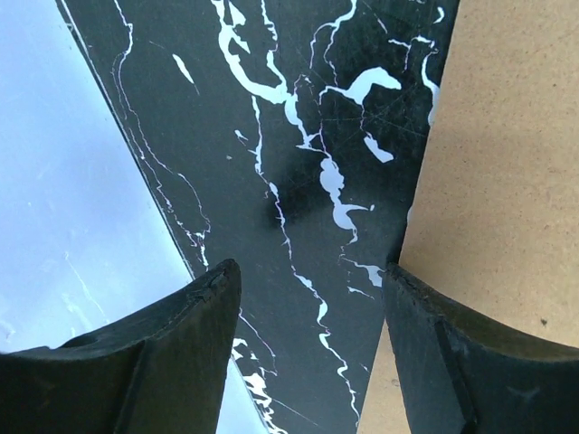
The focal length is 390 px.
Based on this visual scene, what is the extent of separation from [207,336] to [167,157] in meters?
0.08

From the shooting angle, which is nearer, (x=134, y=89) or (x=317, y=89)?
(x=317, y=89)

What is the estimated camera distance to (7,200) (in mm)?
164

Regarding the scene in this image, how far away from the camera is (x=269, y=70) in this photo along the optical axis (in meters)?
0.12

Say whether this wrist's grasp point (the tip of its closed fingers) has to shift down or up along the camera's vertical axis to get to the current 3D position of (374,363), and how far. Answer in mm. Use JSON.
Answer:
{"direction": "down", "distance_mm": 49}

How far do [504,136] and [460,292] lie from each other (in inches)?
2.28

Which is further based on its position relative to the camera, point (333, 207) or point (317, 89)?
point (333, 207)

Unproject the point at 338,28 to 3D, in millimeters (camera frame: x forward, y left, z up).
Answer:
(108, -14, 52)

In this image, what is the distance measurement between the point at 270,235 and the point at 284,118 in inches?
1.96

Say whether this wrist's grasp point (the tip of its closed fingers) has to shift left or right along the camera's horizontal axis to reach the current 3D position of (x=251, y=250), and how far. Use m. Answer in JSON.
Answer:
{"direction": "left", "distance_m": 0.024}

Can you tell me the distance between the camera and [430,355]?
89 mm

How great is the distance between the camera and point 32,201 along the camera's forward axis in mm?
173

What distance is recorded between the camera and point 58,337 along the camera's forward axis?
0.601ft

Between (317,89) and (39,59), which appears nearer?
(317,89)

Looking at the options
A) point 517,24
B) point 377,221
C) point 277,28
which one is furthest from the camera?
point 377,221

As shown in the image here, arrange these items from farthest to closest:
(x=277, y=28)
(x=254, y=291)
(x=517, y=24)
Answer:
(x=254, y=291) → (x=277, y=28) → (x=517, y=24)

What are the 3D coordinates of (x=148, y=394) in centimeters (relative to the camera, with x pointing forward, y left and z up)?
(7.1, 2.5, -3.2)

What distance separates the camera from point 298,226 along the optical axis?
151 millimetres

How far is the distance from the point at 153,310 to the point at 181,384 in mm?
20

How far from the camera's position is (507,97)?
9.8 centimetres

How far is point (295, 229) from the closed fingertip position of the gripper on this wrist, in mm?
16

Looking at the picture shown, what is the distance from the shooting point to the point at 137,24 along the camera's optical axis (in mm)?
129

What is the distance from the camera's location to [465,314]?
0.09 m

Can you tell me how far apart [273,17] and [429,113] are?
5.2cm

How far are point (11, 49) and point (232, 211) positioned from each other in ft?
0.33

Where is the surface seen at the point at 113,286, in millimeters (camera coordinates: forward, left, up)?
(211, 92, -36)

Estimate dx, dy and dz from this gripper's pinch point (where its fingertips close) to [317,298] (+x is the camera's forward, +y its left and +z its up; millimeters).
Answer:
(20, -4, -16)
